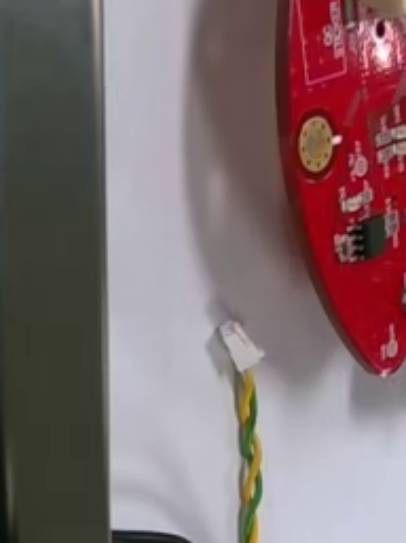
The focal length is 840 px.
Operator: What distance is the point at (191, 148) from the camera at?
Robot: about 11.8 cm
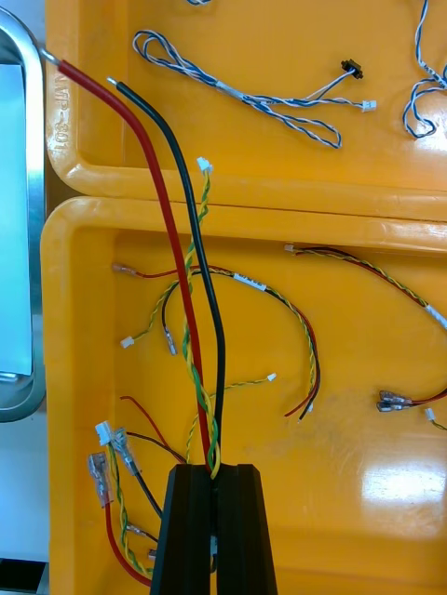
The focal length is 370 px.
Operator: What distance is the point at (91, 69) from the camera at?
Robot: about 18.3 cm
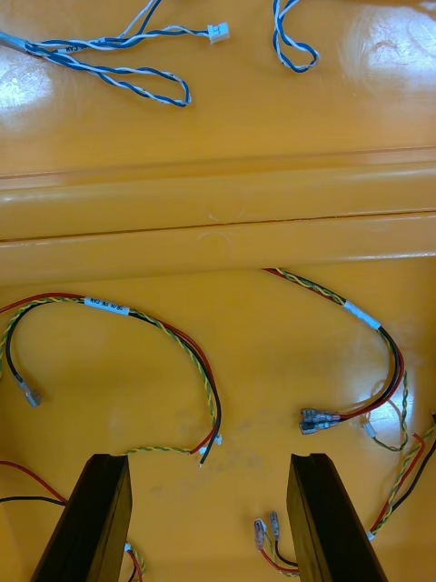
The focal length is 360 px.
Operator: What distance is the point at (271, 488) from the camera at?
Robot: about 23.1 cm
